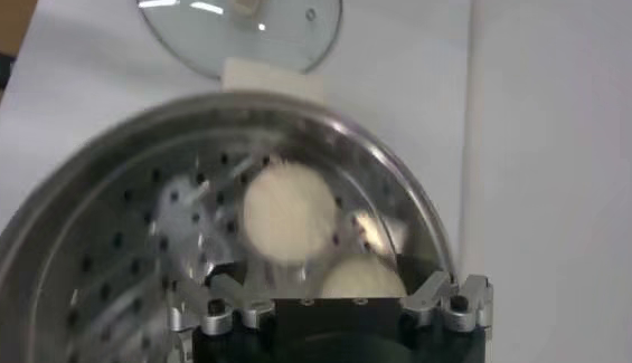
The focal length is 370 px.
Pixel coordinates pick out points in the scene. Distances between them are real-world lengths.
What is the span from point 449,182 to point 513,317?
19.8 cm

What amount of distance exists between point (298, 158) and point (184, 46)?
0.825 ft

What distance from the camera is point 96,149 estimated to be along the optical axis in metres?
0.21

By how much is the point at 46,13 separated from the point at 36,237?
0.34 m

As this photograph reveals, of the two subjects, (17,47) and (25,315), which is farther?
(17,47)

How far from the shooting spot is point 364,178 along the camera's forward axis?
11.98 inches

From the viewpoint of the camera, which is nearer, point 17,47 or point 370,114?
point 370,114

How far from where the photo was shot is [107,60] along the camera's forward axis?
426 mm

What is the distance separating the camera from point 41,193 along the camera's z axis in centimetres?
19.3

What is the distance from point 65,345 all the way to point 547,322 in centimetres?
47.2

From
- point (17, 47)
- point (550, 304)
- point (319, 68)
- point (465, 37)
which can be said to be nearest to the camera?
point (550, 304)

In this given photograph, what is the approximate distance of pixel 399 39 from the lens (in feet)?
1.87

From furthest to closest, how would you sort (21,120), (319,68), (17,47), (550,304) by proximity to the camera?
1. (17,47)
2. (319,68)
3. (550,304)
4. (21,120)

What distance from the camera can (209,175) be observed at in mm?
297

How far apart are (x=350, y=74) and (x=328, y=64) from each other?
0.04 meters

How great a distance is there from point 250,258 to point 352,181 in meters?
0.11

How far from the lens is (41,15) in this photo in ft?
1.35

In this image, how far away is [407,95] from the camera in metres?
0.56

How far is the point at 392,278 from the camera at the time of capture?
29.9 centimetres

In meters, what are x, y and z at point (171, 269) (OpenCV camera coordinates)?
(-0.108, 0.066, 0.274)

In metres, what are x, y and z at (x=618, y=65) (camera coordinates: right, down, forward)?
(0.336, -0.130, 0.413)

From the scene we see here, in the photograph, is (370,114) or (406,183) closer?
(406,183)

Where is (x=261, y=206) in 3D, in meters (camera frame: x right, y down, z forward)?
(-0.041, 0.018, 0.275)
